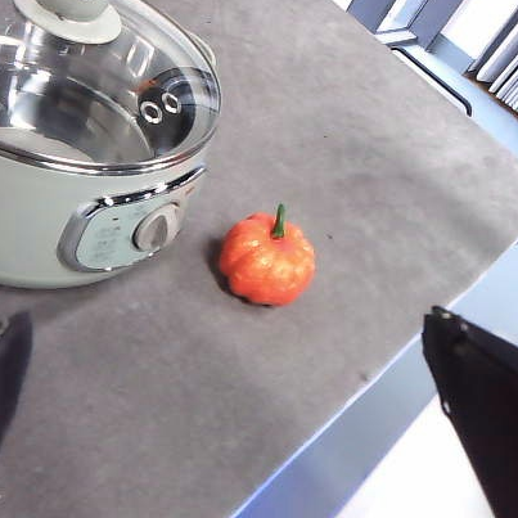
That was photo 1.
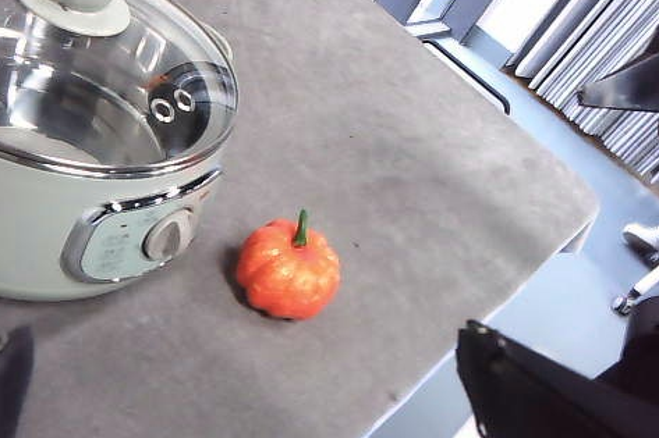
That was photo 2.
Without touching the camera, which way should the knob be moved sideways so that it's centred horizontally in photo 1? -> Right.
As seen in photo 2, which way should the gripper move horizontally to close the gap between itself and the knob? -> Left.
